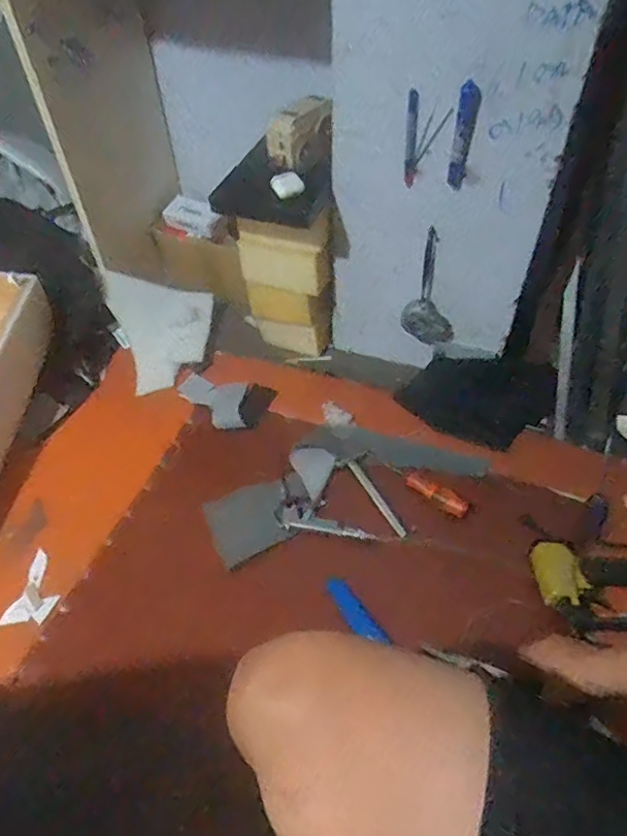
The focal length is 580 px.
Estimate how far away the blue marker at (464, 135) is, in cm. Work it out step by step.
Edge pixels: (473, 80), (453, 189)
Real span parallel to the image plane ≈ 14.7 cm
Span in pixels = √((473 − 453)² + (189 − 80)²) = 111 px
Depth = focal length × real span ÷ span in pixels = 580 × 14.7 ÷ 111 = 76.8 cm
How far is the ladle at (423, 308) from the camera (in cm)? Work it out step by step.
Edge pixels: (428, 230), (445, 345)
Real span parallel to the image plane ≈ 19.3 cm
Span in pixels = √((445 − 428)² + (345 − 230)²) = 116 px
Depth = focal length × real span ÷ span in pixels = 580 × 19.3 ÷ 116 = 96.5 cm
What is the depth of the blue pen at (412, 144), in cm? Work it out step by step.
Edge pixels: (413, 87), (409, 187)
Real span parallel to the image plane ≈ 13.9 cm
Span in pixels = √((413 − 409)² + (187 − 87)²) = 100 px
Depth = focal length × real span ÷ span in pixels = 580 × 13.9 ÷ 100 = 80.6 cm
